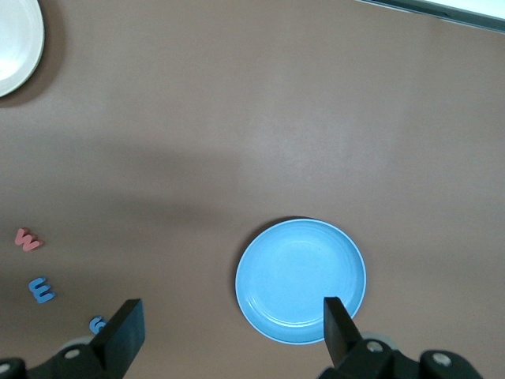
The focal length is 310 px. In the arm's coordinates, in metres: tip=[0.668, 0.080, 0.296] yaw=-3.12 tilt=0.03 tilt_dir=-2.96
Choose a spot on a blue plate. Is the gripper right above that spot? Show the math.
Blue plate: at (302, 260)
Spot straight below the gripper: (240, 208)
Error right in the picture ≈ 0.094 m
Error up in the picture ≈ -0.084 m
Picture right, in the arm's axes = (cos(yaw), sin(yaw)) = (cos(-3.12), sin(-3.12)) = (-1.000, -0.022)
Picture up, in the arm's axes = (-sin(yaw), cos(yaw)) = (0.022, -1.000)
Move = error right × picture right + error up × picture up = 0.094 × (-1.000, -0.022) + (-0.084) × (0.022, -1.000) = (-0.096, 0.082) m
New position = tip + move = (0.668, 0.080) + (-0.096, 0.082) = (0.572, 0.162) m
Distance to move = √((-0.096)² + 0.082²) = 0.126 m
Lined up (within 0.02 m)? 0.126 ≥ 0.02, so no
